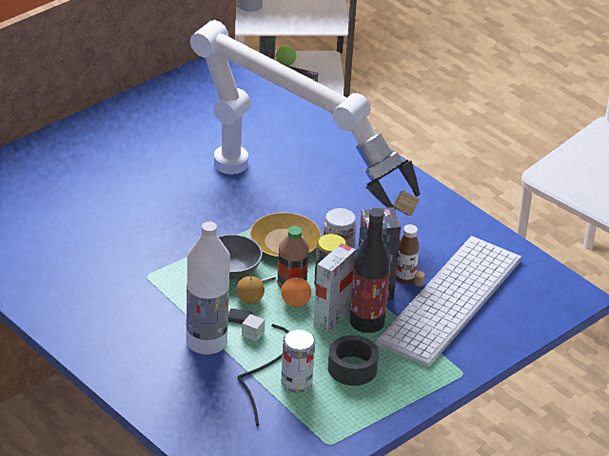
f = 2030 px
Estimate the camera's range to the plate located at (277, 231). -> approximately 4.60 m
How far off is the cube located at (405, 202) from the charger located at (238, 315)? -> approximately 0.47 m
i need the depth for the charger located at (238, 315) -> approximately 4.35 m
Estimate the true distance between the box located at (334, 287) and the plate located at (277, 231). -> approximately 0.36 m
